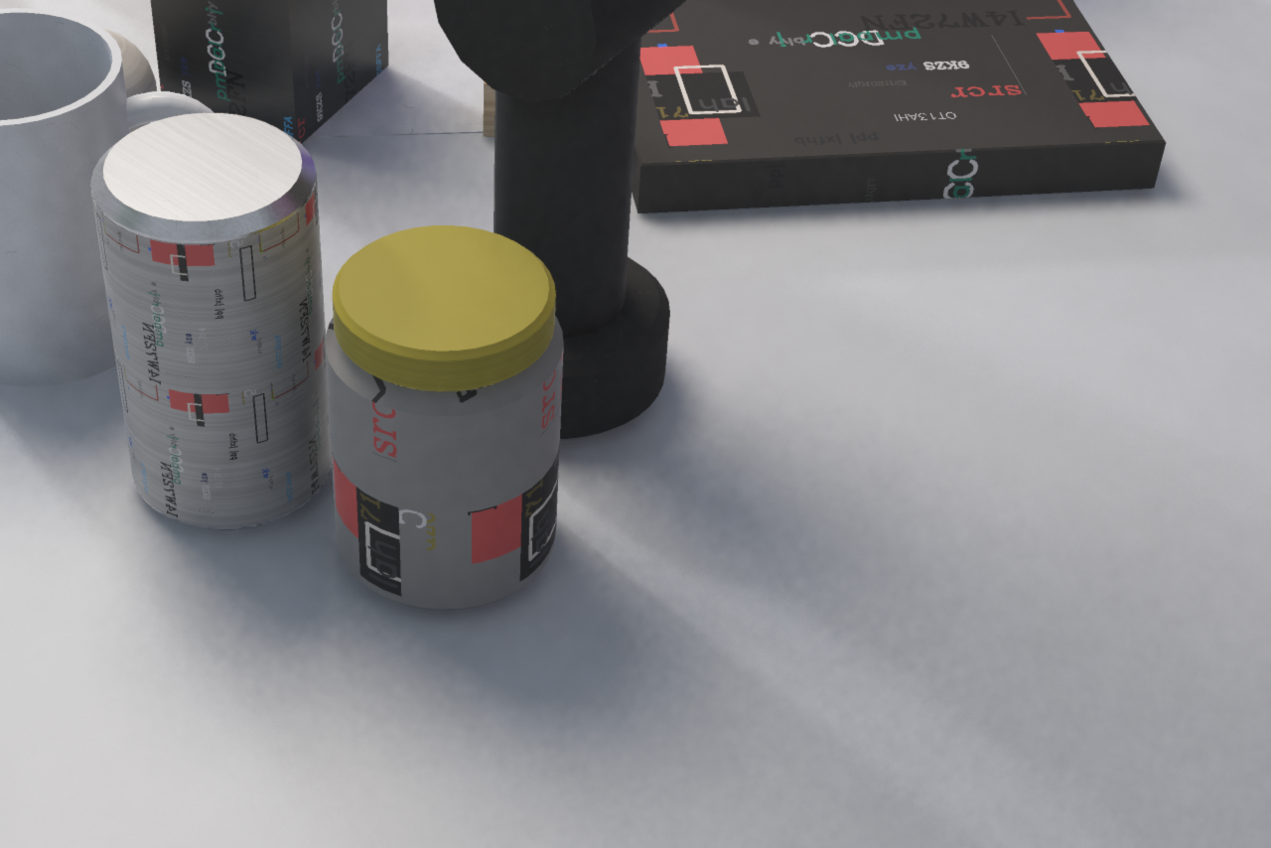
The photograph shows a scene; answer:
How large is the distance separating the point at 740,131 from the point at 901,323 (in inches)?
4.35

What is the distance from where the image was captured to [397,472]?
595 mm

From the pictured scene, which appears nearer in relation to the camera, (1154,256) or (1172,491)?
(1172,491)

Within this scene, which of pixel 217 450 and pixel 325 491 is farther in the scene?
pixel 325 491

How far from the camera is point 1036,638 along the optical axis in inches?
25.27

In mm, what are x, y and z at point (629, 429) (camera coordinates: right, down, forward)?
(-2, 2, 708)

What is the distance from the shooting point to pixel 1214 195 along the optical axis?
84.2 cm

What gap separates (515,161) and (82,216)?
14.8cm

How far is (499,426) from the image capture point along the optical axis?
1.926ft

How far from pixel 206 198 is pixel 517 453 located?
11.7 cm

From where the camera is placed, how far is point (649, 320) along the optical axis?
0.70 m

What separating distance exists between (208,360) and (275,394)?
2.7 cm

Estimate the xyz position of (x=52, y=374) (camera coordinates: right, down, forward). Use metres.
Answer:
(-0.204, -0.017, 0.707)

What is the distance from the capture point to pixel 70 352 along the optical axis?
70.3 cm

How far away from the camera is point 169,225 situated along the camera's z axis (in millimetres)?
580

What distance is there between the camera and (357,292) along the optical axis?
58.7 centimetres

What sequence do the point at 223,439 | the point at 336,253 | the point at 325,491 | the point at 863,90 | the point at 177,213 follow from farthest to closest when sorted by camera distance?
1. the point at 863,90
2. the point at 336,253
3. the point at 325,491
4. the point at 223,439
5. the point at 177,213
